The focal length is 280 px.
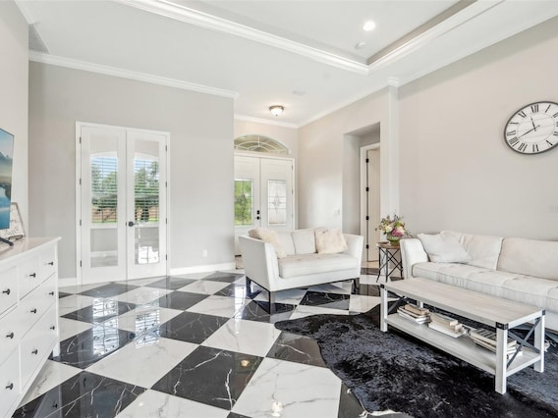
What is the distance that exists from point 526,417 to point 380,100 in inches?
172

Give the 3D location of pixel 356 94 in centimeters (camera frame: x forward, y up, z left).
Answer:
(511, 204, -137)

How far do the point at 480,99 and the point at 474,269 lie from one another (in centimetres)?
214

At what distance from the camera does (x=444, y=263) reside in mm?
3409

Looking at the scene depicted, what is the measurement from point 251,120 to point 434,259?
4610mm

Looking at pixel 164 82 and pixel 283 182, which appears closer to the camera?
pixel 164 82

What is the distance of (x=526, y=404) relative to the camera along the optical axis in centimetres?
165

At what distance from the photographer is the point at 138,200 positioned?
4248mm

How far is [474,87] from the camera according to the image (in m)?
3.71

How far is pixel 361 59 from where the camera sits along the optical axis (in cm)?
424

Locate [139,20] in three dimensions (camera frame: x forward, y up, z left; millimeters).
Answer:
(2981, 2014, 1486)

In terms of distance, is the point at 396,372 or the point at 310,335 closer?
the point at 396,372

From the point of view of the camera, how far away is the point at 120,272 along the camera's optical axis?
416 cm

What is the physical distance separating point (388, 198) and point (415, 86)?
1756 millimetres

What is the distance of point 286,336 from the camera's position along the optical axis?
247 centimetres

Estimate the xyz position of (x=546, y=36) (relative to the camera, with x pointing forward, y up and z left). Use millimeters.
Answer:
(3081, 1811, -2806)

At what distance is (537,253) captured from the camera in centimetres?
292

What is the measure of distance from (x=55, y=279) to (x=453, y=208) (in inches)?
178

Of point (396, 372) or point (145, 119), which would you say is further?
point (145, 119)

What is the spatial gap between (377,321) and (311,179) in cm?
414

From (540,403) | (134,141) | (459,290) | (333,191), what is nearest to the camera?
(540,403)

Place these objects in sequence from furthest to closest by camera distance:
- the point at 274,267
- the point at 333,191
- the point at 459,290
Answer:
the point at 333,191 > the point at 274,267 > the point at 459,290

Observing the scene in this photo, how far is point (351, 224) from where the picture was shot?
5777mm
